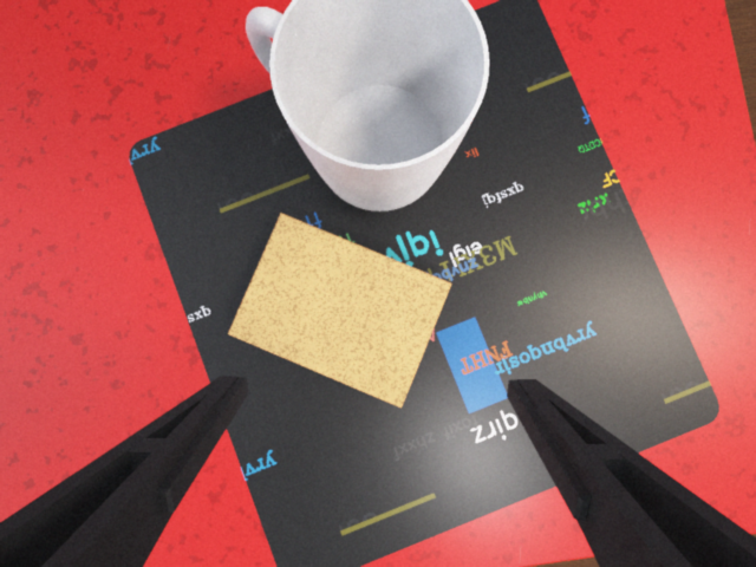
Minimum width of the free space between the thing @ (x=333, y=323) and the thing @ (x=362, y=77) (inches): 0.8
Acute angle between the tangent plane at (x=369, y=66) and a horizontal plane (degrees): 85
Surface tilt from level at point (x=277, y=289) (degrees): 0
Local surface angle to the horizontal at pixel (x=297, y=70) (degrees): 88
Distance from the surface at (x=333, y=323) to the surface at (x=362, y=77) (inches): 5.5
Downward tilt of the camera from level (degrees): 87
